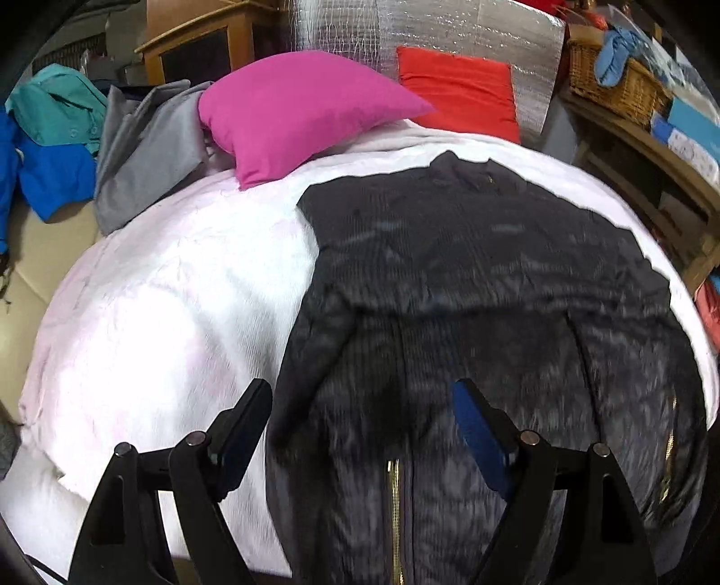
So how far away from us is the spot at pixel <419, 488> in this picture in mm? 150 millimetres
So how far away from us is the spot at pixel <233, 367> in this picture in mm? 212 millimetres
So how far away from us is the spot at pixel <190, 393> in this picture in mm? 198 millimetres
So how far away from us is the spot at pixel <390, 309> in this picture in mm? 199 millimetres
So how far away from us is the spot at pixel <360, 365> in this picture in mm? 191 millimetres
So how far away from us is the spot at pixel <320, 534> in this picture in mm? 131 millimetres
